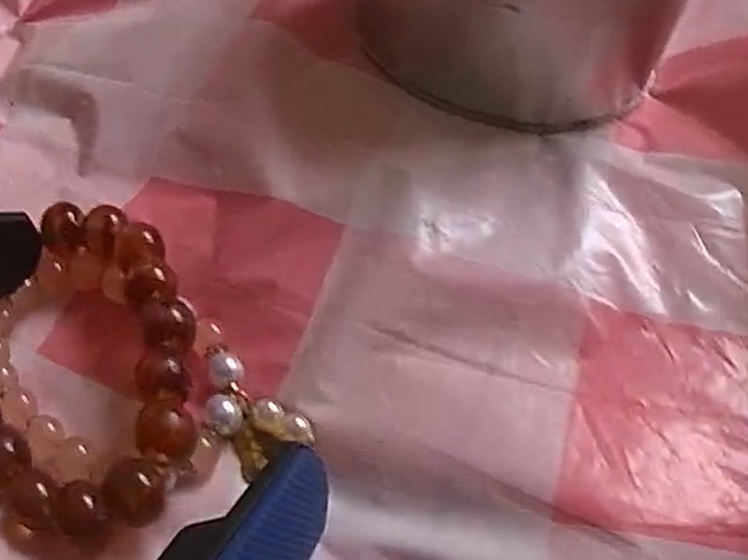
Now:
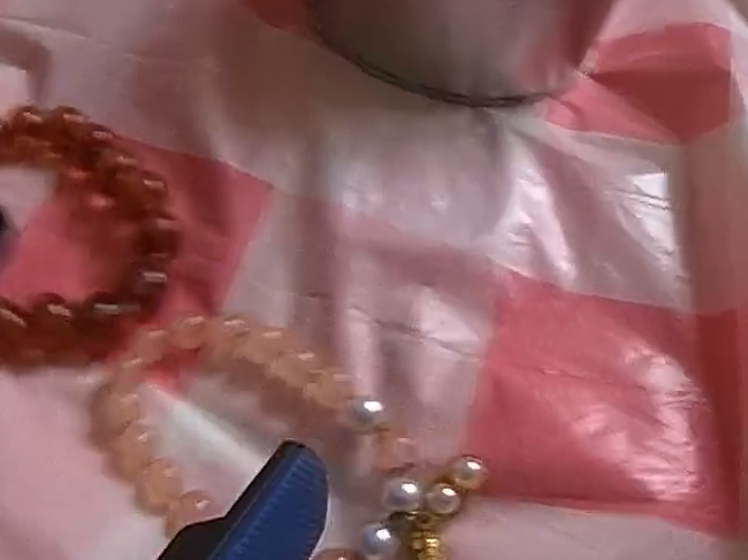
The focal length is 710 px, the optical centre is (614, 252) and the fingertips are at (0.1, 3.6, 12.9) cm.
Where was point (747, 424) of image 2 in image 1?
out of view
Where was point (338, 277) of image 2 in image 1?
[417, 315]
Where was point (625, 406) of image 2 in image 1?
[717, 435]
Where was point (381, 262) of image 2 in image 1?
[460, 299]
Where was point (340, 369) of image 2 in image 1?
[425, 409]
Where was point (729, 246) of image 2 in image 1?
out of view
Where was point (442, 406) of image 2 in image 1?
[534, 444]
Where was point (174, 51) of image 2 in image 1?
[224, 91]
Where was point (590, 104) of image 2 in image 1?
[658, 124]
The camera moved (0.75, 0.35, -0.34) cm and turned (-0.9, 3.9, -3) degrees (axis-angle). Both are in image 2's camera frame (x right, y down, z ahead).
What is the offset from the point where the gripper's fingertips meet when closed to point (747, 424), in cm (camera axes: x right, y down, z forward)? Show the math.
Match in image 1: out of view, so can't triangulate
Depth by eye ≈ 14.4 cm
Right of the camera ≈ 2.8 cm
Down from the camera ≈ 3.6 cm
Offset = (right, down, depth) - fingertips = (2.8, 3.6, 14.4) - (0.1, 3.6, 12.9) = (2.7, 0.0, 1.5) cm
Between the fingers? maybe
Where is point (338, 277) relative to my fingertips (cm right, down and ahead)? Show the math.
Match in image 1: (417, 315)
Lens distortion: too large to triangulate
Depth by eye ≈ 14.2 cm
Right of the camera ≈ -5.8 cm
Down from the camera ≈ 0.5 cm
Offset = (right, down, depth) - fingertips = (-5.8, 0.5, 14.2) - (0.1, 3.6, 12.9) = (-5.9, -3.1, 1.3) cm
Between the fingers? no
